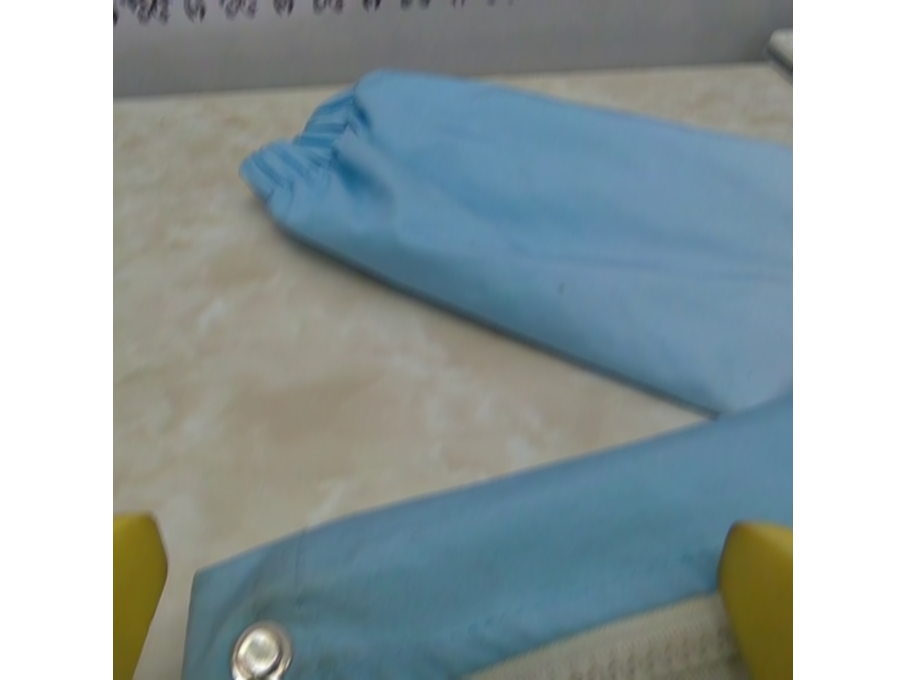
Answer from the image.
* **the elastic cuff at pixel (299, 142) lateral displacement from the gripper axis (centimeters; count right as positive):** -7
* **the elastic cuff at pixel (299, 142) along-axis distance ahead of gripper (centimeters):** 24
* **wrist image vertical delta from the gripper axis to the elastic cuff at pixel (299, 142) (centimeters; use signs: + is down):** -4
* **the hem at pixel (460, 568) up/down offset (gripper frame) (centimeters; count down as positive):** +1
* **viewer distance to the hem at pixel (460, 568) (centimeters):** 10
